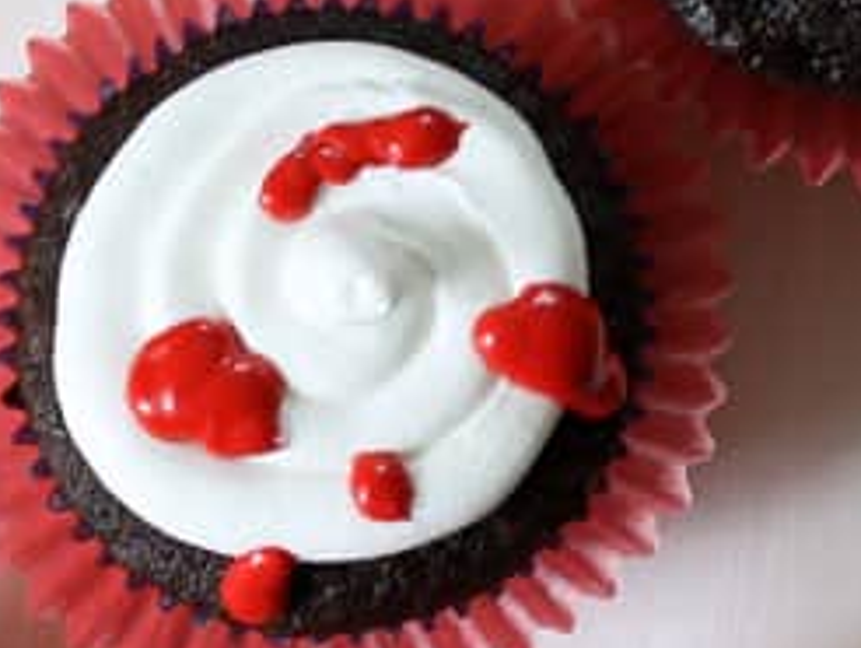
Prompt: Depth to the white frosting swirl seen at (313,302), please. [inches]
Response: 11.5 inches.

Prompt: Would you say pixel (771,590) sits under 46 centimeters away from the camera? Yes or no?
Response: Yes.

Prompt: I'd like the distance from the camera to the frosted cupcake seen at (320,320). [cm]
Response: 29.2 centimeters.

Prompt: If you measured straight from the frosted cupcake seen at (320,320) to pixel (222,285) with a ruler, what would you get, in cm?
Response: 0.9 centimeters.

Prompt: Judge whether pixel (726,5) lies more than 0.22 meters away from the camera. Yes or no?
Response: Yes.

